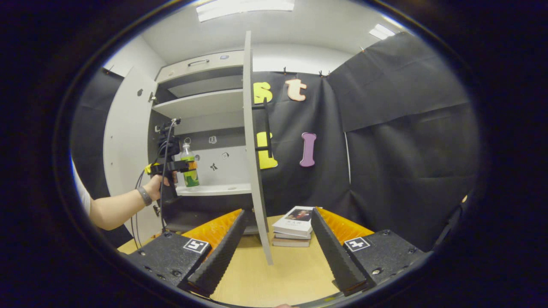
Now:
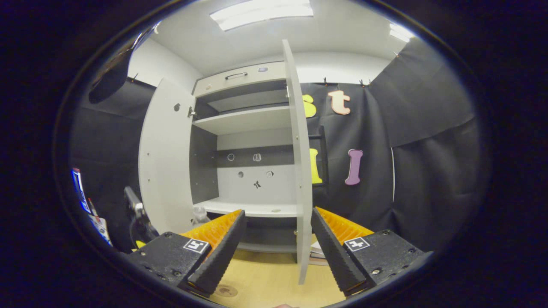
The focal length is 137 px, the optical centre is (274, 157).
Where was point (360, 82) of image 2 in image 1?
[319, 72]
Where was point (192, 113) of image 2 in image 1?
[153, 98]
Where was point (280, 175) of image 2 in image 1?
[235, 156]
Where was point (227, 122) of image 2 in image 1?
[185, 106]
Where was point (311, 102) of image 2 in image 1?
[268, 89]
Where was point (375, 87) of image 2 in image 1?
[333, 77]
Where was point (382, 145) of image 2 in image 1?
[336, 130]
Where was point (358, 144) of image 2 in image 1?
[312, 128]
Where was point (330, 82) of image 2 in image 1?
[289, 72]
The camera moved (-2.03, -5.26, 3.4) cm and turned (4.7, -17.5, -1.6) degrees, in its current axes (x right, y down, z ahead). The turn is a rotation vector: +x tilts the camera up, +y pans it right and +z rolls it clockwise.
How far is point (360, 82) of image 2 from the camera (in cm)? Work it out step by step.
Match in image 1: (319, 72)
Lens distortion: too large to triangulate
Depth by eye ~ 91.6 cm
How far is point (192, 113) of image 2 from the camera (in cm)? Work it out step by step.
Match in image 1: (153, 98)
Lens distortion: too large to triangulate
Depth by eye ~ 53.6 cm
